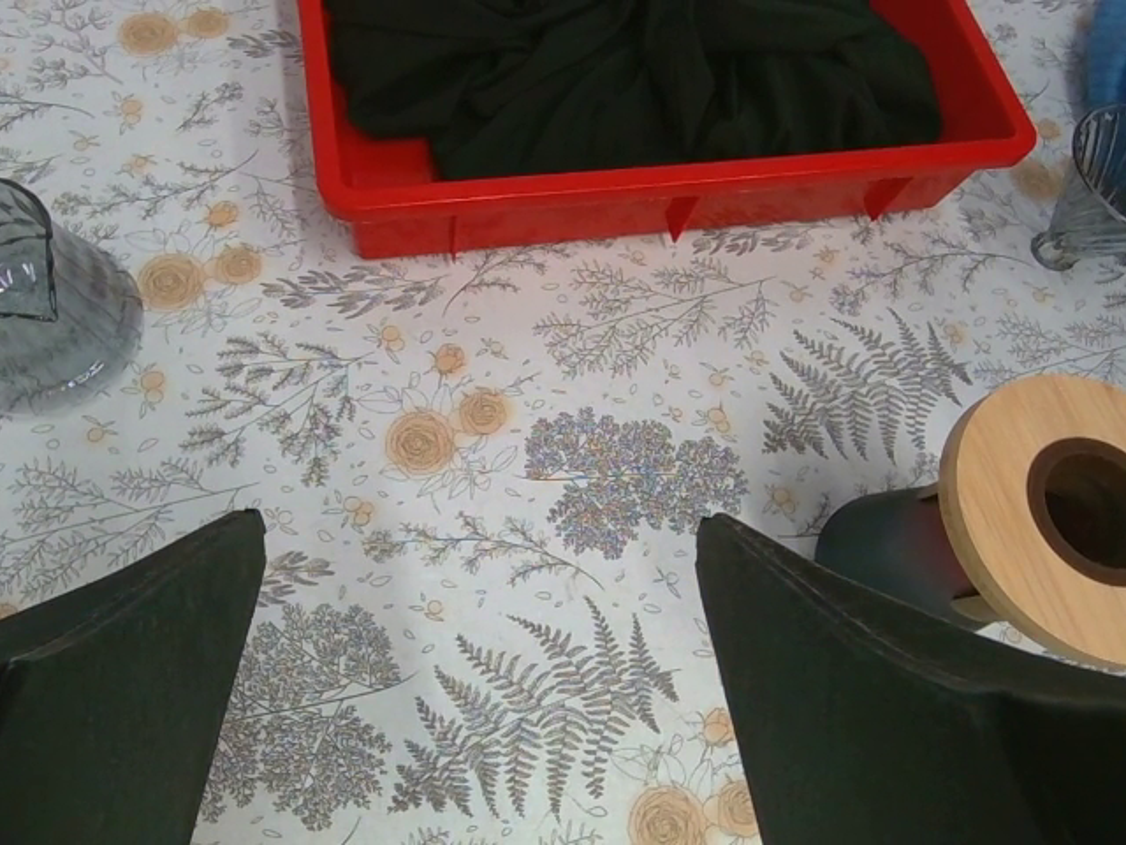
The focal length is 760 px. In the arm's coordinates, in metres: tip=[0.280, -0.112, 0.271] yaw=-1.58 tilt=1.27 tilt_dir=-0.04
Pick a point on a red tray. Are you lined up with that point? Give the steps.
Red tray: pixel (414, 215)
Going straight down, the gripper lands at: (438, 662)
Offset right in the picture ≈ -0.022 m
Offset up in the picture ≈ 0.224 m
Picture right, in the arm's axes = (cos(yaw), sin(yaw)) = (cos(-1.58), sin(-1.58)) = (-0.009, -1.000)
Picture up, in the arm's axes = (-sin(yaw), cos(yaw)) = (1.000, -0.009)
Move = offset right × picture right + offset up × picture up = -0.022 × (-0.009, -1.000) + 0.224 × (1.000, -0.009) = (0.224, 0.020) m
New position = tip + move = (0.280, -0.112) + (0.224, 0.020) = (0.504, -0.092) m
Length of the move = √(0.224² + 0.020²) = 0.225 m
Lined up (within 0.02 m)? 0.225 ≥ 0.02, so no
